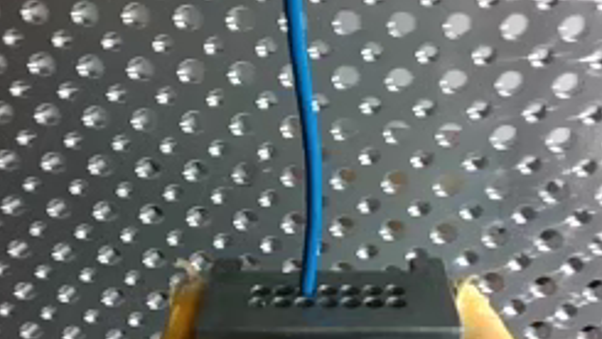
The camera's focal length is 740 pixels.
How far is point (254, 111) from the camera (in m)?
0.286
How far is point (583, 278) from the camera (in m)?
0.293
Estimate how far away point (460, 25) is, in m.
0.267
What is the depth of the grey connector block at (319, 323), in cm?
11.6
